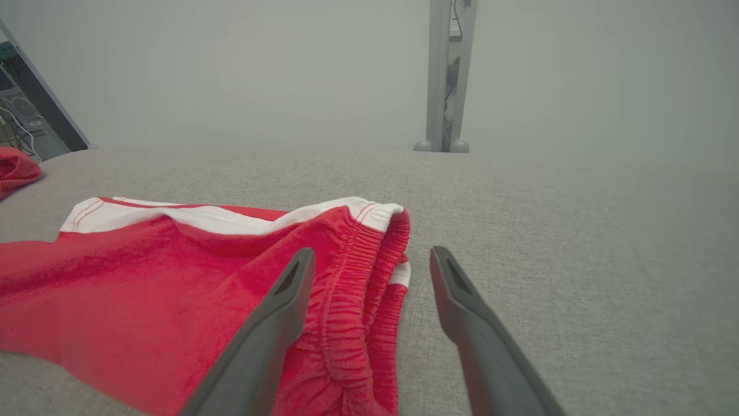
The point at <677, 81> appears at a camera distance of 429 millimeters.
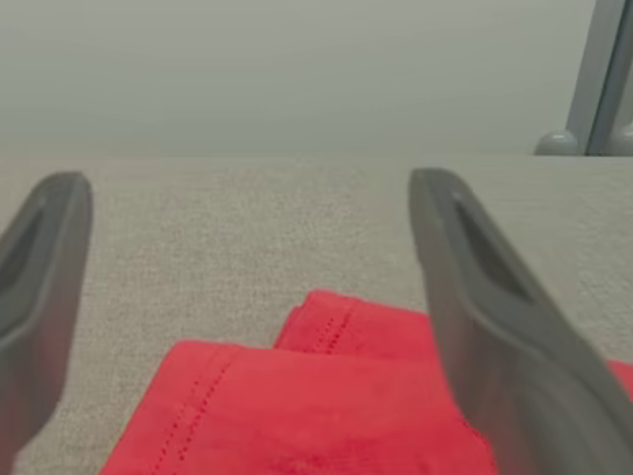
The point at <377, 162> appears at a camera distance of 454 millimeters.
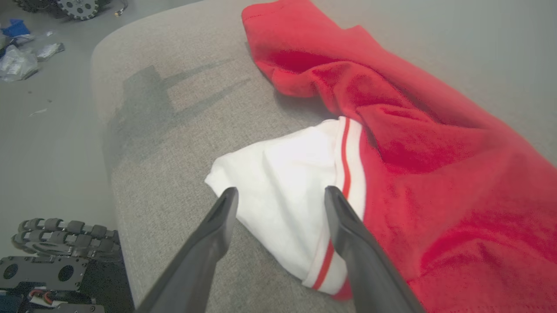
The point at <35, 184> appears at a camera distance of 601 millimeters.
